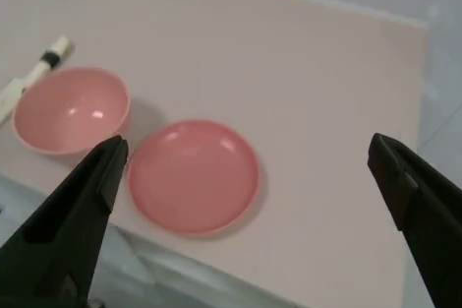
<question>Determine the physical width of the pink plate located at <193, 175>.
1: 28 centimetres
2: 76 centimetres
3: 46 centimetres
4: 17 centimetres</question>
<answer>4</answer>
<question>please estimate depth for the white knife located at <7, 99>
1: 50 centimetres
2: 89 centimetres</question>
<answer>1</answer>
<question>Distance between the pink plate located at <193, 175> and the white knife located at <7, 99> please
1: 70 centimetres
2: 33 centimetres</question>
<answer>2</answer>
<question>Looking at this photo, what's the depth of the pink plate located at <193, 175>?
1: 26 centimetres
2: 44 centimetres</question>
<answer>2</answer>
